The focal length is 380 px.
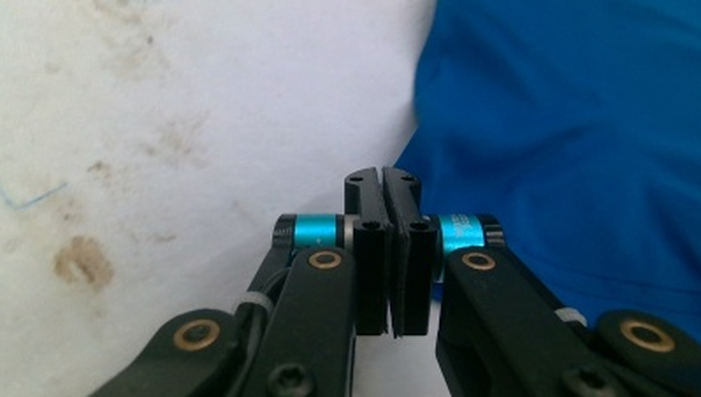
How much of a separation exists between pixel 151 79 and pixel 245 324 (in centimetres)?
10.2

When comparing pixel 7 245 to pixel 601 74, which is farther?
pixel 601 74

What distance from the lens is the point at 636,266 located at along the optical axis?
0.139 meters

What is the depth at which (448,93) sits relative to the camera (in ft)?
0.504

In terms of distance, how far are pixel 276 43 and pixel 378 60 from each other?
0.041 meters

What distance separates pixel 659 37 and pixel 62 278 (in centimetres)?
28.4

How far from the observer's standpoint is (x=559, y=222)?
0.458ft

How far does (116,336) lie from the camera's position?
94mm

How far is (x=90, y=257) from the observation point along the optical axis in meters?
0.101

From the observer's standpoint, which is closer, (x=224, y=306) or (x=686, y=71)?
(x=224, y=306)

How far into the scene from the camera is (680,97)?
18.5 cm

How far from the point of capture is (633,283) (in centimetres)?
13.6

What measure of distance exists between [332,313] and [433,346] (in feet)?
0.187

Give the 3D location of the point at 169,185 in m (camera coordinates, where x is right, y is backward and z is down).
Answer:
(-0.054, -0.114, -0.004)

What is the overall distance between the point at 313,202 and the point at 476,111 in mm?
78

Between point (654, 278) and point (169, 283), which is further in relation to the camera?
point (654, 278)

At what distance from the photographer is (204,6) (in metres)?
0.147

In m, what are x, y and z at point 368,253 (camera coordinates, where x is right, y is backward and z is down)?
(0.004, -0.082, 0.012)

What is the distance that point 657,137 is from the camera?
0.549 feet

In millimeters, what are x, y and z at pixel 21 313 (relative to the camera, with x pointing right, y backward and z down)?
(-81, -92, 28)

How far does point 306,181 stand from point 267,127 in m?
0.024

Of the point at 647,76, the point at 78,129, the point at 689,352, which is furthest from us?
the point at 647,76

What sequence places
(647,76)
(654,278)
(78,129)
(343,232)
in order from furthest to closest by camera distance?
(647,76)
(654,278)
(78,129)
(343,232)
